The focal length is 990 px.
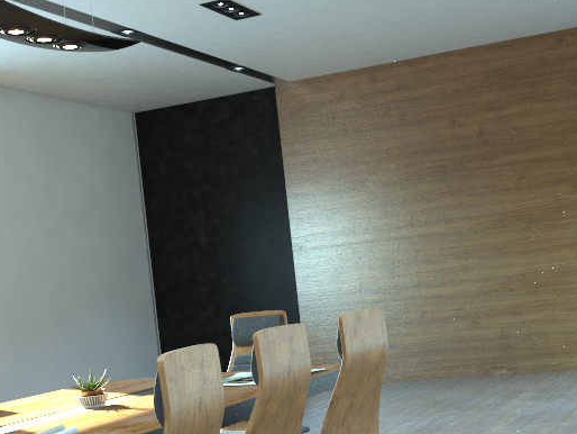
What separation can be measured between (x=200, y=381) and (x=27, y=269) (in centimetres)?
858

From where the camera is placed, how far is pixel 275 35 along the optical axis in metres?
9.95

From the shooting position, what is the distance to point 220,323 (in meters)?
12.7

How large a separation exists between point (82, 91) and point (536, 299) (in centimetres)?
566

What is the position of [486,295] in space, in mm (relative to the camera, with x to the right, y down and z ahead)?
(2246, 881, 11124)

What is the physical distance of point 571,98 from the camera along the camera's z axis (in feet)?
35.3

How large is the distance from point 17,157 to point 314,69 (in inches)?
136

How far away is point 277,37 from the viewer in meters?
10.0

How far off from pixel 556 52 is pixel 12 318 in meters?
6.51

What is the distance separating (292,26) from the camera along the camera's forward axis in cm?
967

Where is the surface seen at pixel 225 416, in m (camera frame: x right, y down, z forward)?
(-0.26, 0.82, 4.08)

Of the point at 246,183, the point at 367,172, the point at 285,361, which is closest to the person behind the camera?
the point at 285,361

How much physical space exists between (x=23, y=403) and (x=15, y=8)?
210 cm

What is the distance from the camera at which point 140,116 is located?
13254 millimetres

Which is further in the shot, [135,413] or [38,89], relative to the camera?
[38,89]

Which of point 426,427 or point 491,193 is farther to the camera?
point 491,193

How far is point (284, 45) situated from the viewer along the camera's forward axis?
10.4 m

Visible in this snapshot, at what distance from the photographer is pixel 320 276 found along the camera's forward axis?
1201cm

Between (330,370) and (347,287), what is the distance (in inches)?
263

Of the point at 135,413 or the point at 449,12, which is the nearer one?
the point at 135,413

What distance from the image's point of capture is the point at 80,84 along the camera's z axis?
11346mm

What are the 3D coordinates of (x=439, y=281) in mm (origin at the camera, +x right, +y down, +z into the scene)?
(1742, 742, 11366)

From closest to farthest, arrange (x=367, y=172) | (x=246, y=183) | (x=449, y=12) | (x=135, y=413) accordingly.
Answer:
(x=135, y=413), (x=449, y=12), (x=367, y=172), (x=246, y=183)
